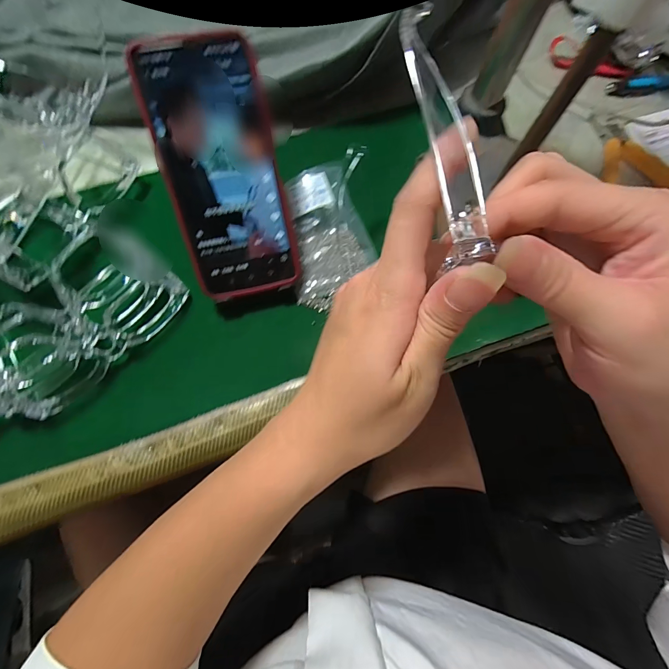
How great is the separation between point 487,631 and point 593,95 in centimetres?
51.7

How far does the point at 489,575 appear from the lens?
37.2cm

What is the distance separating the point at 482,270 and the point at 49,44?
1.523ft

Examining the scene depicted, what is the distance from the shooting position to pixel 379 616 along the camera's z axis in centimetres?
22.1

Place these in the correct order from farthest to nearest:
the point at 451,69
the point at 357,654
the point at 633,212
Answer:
the point at 451,69 > the point at 357,654 > the point at 633,212

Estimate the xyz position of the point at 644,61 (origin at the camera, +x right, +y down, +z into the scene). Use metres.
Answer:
(0.342, -0.300, 0.380)

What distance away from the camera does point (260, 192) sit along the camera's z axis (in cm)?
26.0

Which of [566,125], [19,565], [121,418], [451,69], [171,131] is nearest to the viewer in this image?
[171,131]

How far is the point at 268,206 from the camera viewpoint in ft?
0.87

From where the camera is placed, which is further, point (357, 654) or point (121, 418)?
point (121, 418)

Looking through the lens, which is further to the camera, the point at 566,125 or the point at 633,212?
the point at 566,125

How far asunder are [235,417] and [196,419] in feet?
0.10

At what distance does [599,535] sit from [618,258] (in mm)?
692

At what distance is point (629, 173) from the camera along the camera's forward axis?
1.166 feet

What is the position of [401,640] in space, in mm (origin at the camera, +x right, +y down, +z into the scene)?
(38, 174, 196)

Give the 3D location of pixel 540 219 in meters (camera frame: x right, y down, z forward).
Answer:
(0.078, -0.044, 0.131)

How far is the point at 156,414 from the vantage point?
288 millimetres

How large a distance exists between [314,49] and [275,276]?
22.5 centimetres

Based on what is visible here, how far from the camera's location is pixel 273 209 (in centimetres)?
26.6

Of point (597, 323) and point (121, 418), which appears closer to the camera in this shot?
point (597, 323)

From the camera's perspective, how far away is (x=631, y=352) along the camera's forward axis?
0.402 ft

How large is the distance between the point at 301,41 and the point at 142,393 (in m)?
0.35

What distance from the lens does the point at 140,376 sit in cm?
28.5
